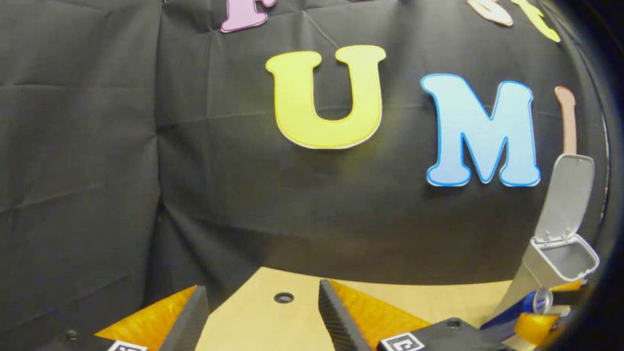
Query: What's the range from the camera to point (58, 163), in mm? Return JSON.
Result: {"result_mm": 434}
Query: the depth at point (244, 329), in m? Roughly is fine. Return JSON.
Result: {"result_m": 0.52}
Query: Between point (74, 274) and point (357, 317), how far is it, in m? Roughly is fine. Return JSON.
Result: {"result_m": 0.88}
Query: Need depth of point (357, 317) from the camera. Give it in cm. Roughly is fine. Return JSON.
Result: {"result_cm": 10}
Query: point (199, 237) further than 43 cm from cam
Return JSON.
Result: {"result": true}
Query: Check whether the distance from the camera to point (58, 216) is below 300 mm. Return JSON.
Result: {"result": false}
